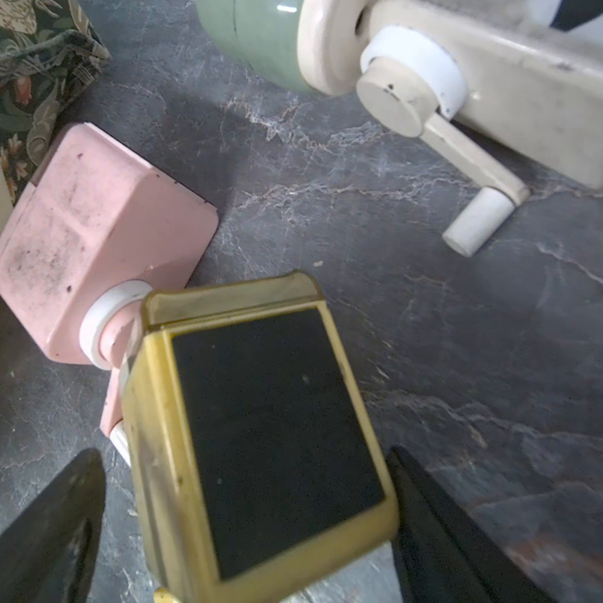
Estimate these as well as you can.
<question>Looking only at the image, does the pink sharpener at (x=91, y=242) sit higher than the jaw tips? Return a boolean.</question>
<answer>true</answer>
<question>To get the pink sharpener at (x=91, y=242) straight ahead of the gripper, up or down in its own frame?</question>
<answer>up</answer>
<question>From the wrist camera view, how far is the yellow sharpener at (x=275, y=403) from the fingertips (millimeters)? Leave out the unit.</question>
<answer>27</answer>
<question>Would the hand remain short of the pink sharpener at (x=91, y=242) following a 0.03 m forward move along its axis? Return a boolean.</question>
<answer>true</answer>
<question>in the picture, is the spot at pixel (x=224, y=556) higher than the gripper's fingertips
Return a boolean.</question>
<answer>false</answer>
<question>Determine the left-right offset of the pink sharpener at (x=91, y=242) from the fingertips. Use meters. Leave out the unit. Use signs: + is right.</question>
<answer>-0.056</answer>
